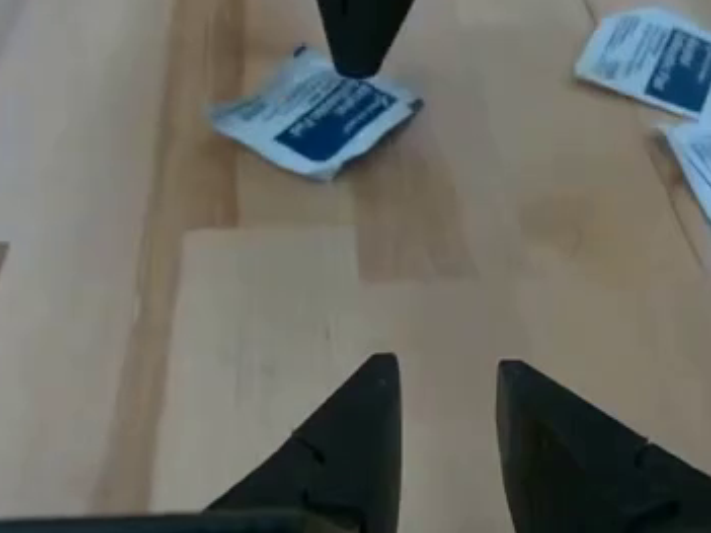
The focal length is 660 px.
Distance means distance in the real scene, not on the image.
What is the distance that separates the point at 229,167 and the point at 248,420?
0.256 feet

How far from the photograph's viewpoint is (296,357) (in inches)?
5.85

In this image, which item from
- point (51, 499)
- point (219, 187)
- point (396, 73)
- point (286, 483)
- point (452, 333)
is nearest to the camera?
point (286, 483)

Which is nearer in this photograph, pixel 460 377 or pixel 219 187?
pixel 460 377

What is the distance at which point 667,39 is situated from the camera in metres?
0.220

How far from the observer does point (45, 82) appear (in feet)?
0.698

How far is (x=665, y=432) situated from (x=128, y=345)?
119mm

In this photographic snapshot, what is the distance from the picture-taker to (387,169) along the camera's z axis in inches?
7.33

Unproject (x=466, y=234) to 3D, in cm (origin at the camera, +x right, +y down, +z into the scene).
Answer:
(2.9, -0.8, 17.1)

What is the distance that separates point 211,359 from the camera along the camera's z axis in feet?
0.488

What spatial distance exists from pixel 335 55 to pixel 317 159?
1.31 inches

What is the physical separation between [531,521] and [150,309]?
104mm

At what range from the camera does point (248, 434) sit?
0.450ft

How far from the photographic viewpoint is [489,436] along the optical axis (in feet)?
0.444

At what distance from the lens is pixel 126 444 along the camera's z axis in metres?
0.136

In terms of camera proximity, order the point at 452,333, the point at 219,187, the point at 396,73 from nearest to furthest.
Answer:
the point at 452,333, the point at 219,187, the point at 396,73

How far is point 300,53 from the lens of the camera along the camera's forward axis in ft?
0.728

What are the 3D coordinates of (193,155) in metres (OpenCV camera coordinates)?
(-0.046, -0.032, 0.191)

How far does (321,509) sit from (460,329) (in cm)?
9.7

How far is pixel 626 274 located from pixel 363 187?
7.3cm

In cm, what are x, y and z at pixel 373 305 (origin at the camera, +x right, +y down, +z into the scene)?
(0.5, 0.9, 15.7)

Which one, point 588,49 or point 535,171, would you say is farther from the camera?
point 588,49

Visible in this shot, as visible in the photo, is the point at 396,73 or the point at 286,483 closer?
the point at 286,483
